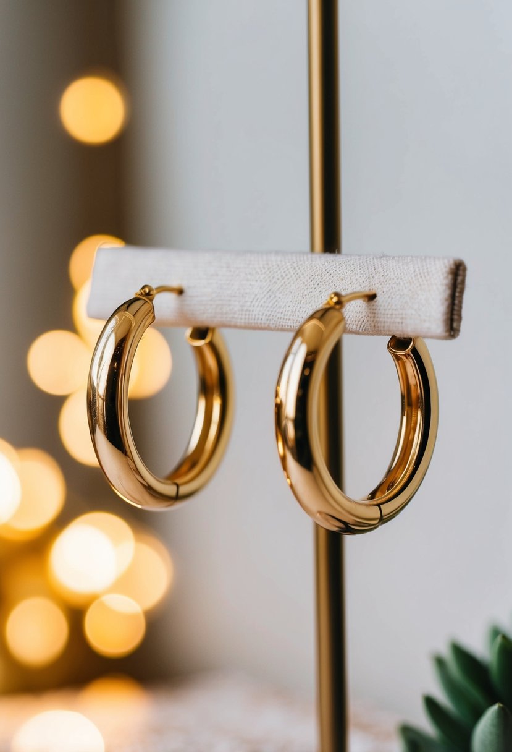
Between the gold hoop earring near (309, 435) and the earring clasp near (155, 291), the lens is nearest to the gold hoop earring.
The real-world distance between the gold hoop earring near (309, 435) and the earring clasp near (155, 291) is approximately 40 mm.
